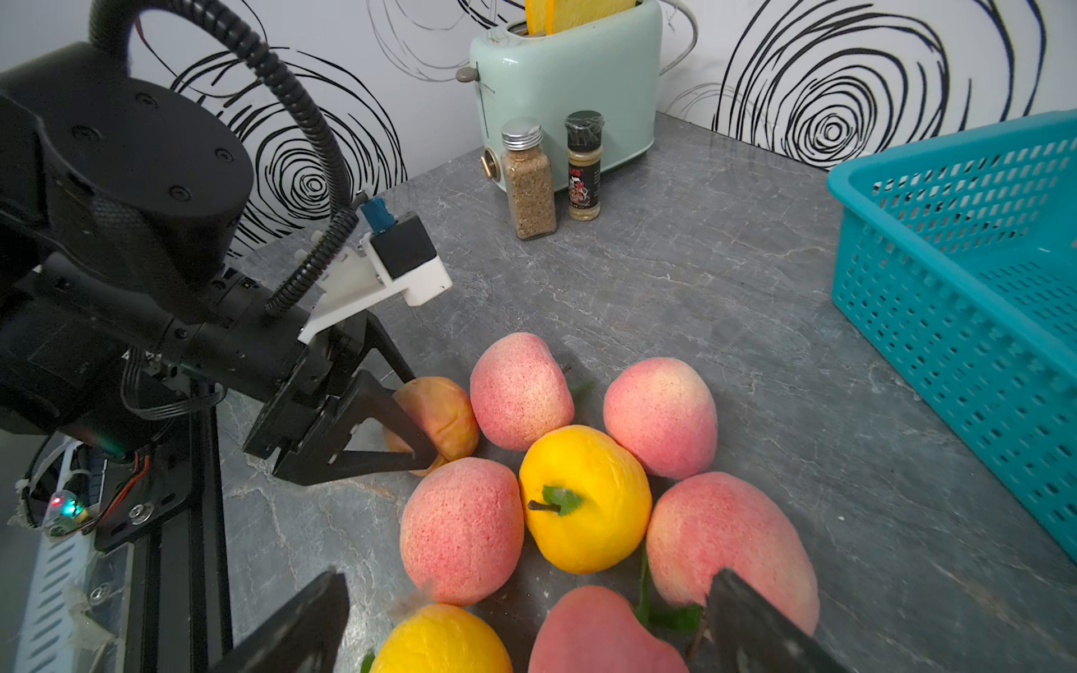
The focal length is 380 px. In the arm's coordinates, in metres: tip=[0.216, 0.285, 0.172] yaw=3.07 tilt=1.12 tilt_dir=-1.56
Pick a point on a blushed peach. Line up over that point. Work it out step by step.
Blushed peach: pixel (727, 535)
Spot straight below the gripper: (564, 594)
Offset right in the image ≈ 0.079 m
Offset up in the image ≈ 0.021 m
Image right, in the arm's axes = (cos(yaw), sin(yaw)) = (cos(3.07), sin(3.07)) = (-0.997, 0.072)
Image up, in the arm's axes = (-sin(yaw), cos(yaw)) = (-0.072, -0.997)
Move = offset right · image right + offset up · image up = 0.079 · (-0.997, 0.072) + 0.021 · (-0.072, -0.997) = (-0.080, -0.015) m
Target = tip + move = (0.216, 0.285) + (-0.080, -0.015) = (0.136, 0.270) m
Distance to move = √((-0.080)² + (-0.015)²) = 0.081 m
Lined up to begin with (within 0.02 m)? 0.081 ≥ 0.02, so no
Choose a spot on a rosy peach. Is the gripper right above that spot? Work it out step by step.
Rosy peach: pixel (599, 635)
Spot straight below the gripper: (564, 594)
Offset right in the image ≈ 0.015 m
Offset up in the image ≈ -0.015 m
Image right, in the arm's axes = (cos(yaw), sin(yaw)) = (cos(3.07), sin(3.07)) = (-0.997, 0.072)
Image up, in the arm's axes = (-sin(yaw), cos(yaw)) = (-0.072, -0.997)
Move = offset right · image right + offset up · image up = 0.015 · (-0.997, 0.072) + (-0.015) · (-0.072, -0.997) = (-0.014, 0.016) m
Target = tip + move = (0.216, 0.285) + (-0.014, 0.016) = (0.202, 0.301) m
Distance to move = √((-0.014)² + 0.016²) = 0.021 m
Lined up (within 0.02 m)? 0.021 ≥ 0.02, so no
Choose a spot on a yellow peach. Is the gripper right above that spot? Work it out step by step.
Yellow peach: pixel (443, 640)
Spot straight below the gripper: (564, 594)
Offset right in the image ≈ -0.054 m
Offset up in the image ≈ -0.018 m
Image right, in the arm's axes = (cos(yaw), sin(yaw)) = (cos(3.07), sin(3.07)) = (-0.997, 0.072)
Image up, in the arm's axes = (-sin(yaw), cos(yaw)) = (-0.072, -0.997)
Move = offset right · image right + offset up · image up = -0.054 · (-0.997, 0.072) + (-0.018) · (-0.072, -0.997) = (0.055, 0.014) m
Target = tip + move = (0.216, 0.285) + (0.055, 0.014) = (0.271, 0.299) m
Distance to move = √(0.055² + 0.014²) = 0.057 m
Lined up (within 0.02 m)? 0.057 ≥ 0.02, so no
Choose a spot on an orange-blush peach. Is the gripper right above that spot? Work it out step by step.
Orange-blush peach: pixel (443, 410)
Spot straight below the gripper: (564, 594)
Offset right in the image ≈ -0.079 m
Offset up in the image ≈ 0.101 m
Image right, in the arm's axes = (cos(yaw), sin(yaw)) = (cos(3.07), sin(3.07)) = (-0.997, 0.072)
Image up, in the arm's axes = (-sin(yaw), cos(yaw)) = (-0.072, -0.997)
Move = offset right · image right + offset up · image up = -0.079 · (-0.997, 0.072) + 0.101 · (-0.072, -0.997) = (0.071, -0.106) m
Target = tip + move = (0.216, 0.285) + (0.071, -0.106) = (0.287, 0.179) m
Distance to move = √(0.071² + (-0.106)²) = 0.128 m
Lined up (within 0.02 m)? 0.128 ≥ 0.02, so no
